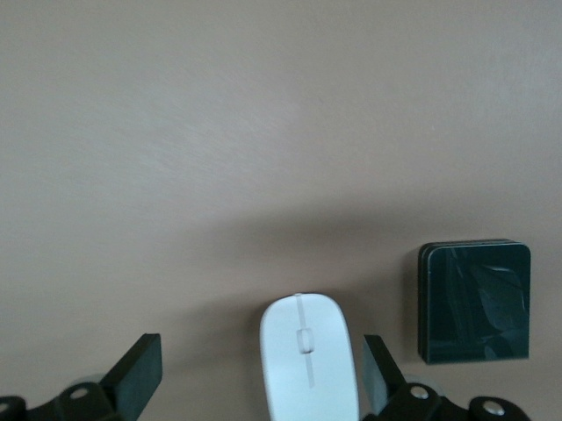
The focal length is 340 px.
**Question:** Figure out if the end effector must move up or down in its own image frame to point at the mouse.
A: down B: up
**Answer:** A

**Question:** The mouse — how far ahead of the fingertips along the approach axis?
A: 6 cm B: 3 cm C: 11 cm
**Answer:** A

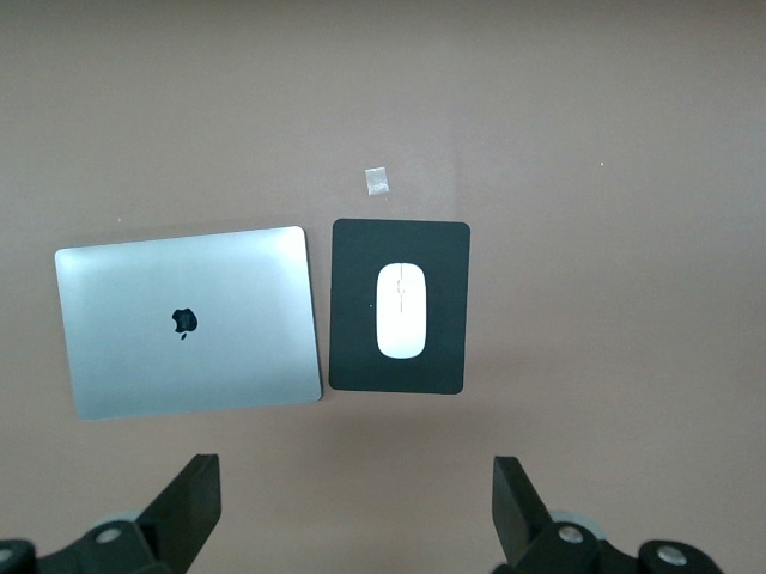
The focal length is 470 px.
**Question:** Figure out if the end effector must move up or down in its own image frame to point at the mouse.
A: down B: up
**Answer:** B

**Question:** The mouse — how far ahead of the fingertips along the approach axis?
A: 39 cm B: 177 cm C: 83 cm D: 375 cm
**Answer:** A

